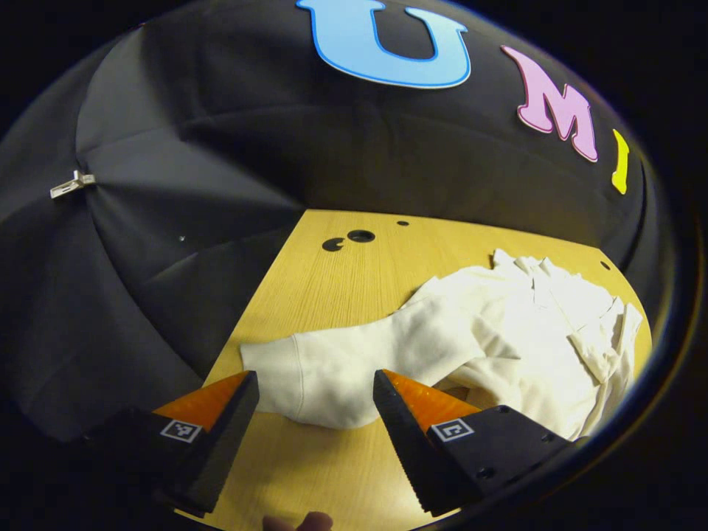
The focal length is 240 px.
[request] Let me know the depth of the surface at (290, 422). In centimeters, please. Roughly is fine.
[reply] 16cm
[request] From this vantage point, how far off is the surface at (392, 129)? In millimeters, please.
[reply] 384mm
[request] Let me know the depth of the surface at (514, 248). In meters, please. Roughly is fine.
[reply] 0.47m
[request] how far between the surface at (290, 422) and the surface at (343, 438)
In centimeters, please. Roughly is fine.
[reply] 5cm
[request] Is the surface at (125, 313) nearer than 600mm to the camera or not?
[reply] yes
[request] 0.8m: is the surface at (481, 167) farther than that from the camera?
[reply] no
